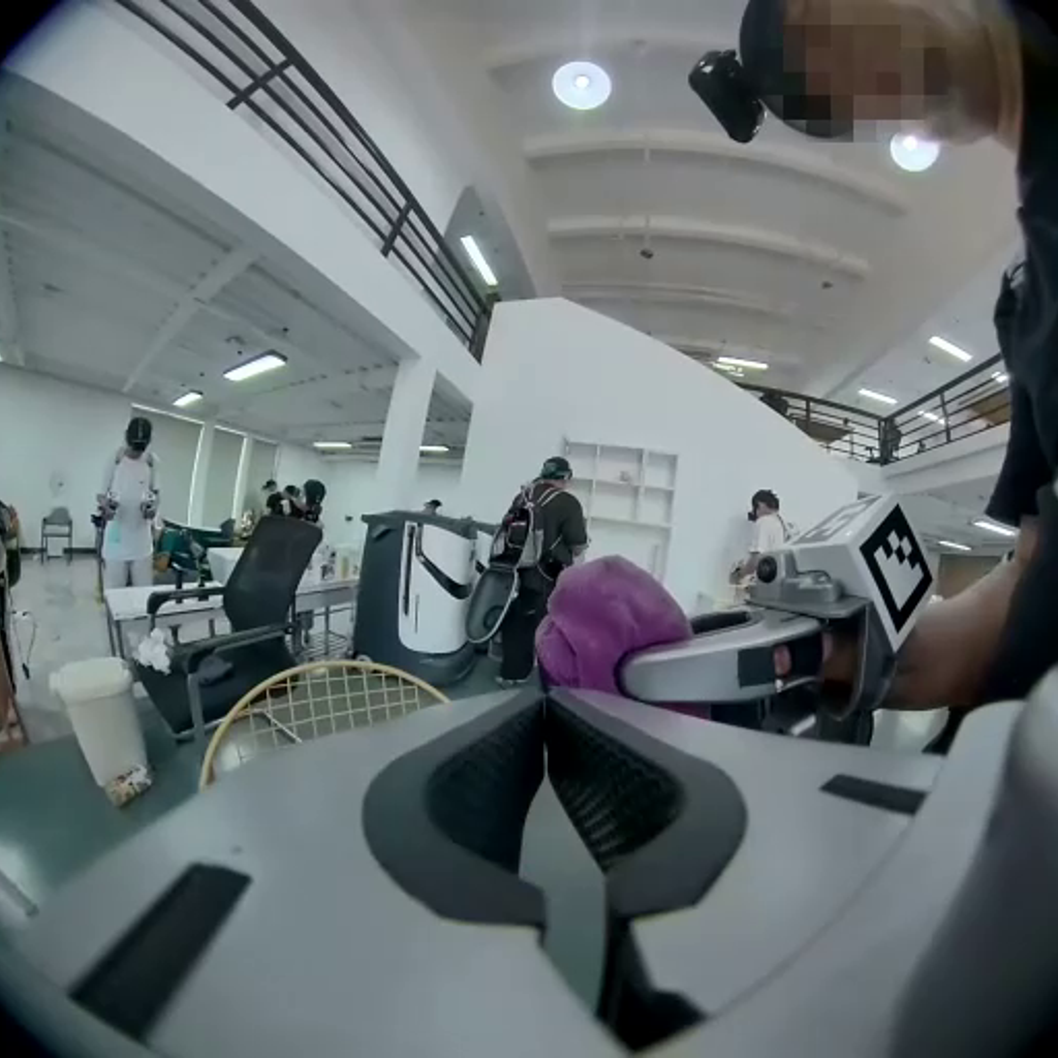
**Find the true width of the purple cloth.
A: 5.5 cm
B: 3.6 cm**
A: 5.5 cm

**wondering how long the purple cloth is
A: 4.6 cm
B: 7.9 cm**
B: 7.9 cm

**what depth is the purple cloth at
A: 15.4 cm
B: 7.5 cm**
A: 15.4 cm

